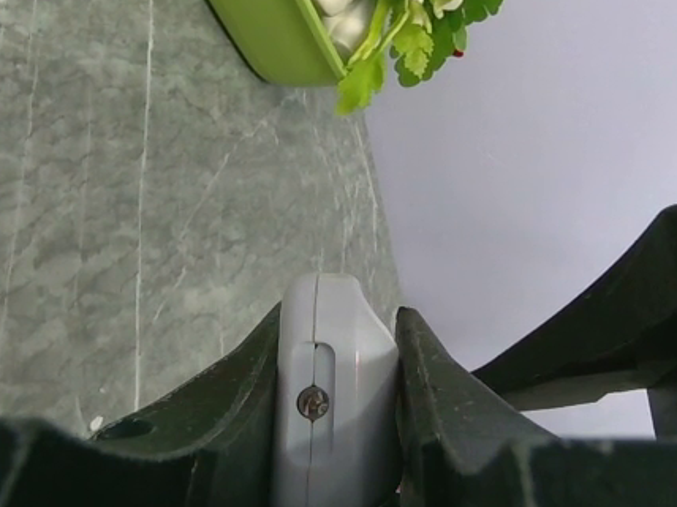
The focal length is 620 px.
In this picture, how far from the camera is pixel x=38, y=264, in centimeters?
27.9 centimeters
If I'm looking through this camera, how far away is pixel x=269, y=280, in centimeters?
46.6 centimeters
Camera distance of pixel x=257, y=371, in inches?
4.0 inches
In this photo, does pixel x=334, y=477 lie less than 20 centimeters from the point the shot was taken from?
yes
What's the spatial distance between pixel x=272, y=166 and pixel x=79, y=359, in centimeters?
25.4 centimeters
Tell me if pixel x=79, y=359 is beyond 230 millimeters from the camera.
yes
